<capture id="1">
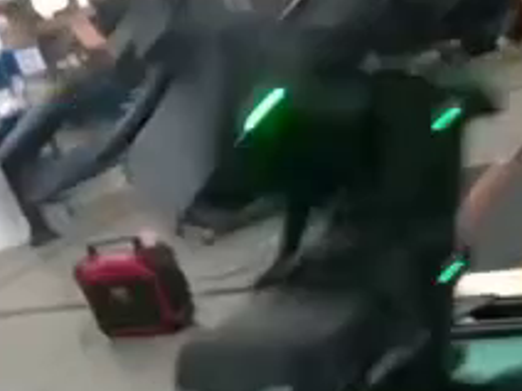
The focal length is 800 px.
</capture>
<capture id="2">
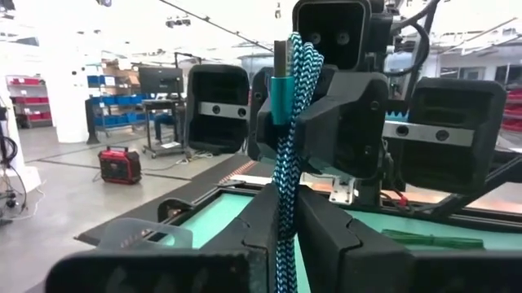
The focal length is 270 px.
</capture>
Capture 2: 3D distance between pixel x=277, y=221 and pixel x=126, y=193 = 2927 millimetres.
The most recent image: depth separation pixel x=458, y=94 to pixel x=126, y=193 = 2468 millimetres.
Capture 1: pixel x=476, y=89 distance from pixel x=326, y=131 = 59 millimetres.
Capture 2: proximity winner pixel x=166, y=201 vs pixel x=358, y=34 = Pixel x=358, y=34.
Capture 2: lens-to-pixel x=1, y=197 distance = 2313 millimetres.
